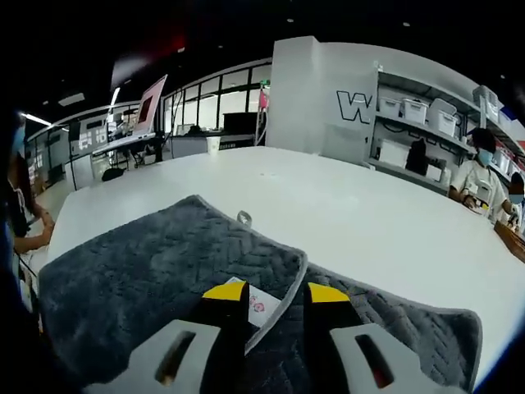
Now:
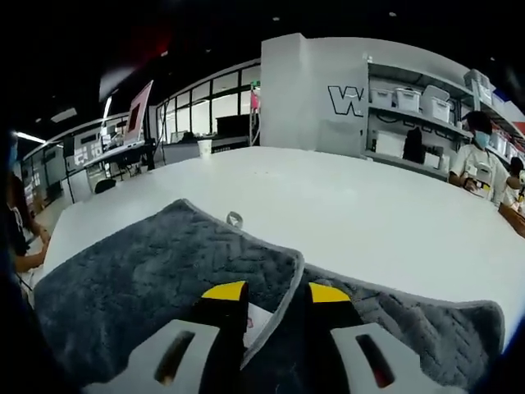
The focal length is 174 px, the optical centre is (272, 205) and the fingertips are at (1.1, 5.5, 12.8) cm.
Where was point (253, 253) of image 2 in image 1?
[263, 249]
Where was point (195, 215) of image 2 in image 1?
[208, 211]
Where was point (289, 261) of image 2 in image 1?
[295, 259]
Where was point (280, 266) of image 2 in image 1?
[287, 263]
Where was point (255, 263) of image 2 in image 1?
[265, 259]
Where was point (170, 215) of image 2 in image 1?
[183, 209]
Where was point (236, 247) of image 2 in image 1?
[247, 243]
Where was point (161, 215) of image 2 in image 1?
[174, 209]
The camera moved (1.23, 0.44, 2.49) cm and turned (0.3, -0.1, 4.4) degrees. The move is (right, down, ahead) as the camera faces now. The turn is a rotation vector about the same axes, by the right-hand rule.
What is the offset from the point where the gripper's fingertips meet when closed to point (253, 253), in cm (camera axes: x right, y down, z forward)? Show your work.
Match in image 1: (263, 249)
Lens distortion: small
With the camera's turn undone = (263, 249) rotated by (-0.3, 0.1, -4.4) degrees = (267, 251)
Parallax in x = 267 − 253 = 14 px
Pixels from centre = 267 − 272 = -5 px
Depth = (focal length × move right − pixels from centre × move ahead) / parallax = (174 × 1.23 − (-5) × 2.49) / 14 = (214.02 − (-12.45)) / 14 = 226.47 / 14 = 16.2 cm
Right of the camera ≈ -1.8 cm
Down from the camera ≈ 4.6 cm
From the fingertips = (right, down, depth) − fingertips = (-1.8, 4.6, 16.2) − (1.1, 5.5, 12.8) = (-2.9, -0.9, 3.4) cm
Between the fingers? no
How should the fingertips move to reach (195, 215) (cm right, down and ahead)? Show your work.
Match in image 1: (208, 211)
Lens distortion: too large to triangulate
Depth ≈ 22.7 cm
Right of the camera ≈ -10.9 cm
Down from the camera ≈ 1.4 cm
From the fingertips = (right, down, depth) − fingertips = (-10.9, 1.4, 22.7) − (1.1, 5.5, 12.8) = (-12.0, -4.1, 9.9) cm
Between the fingers? no
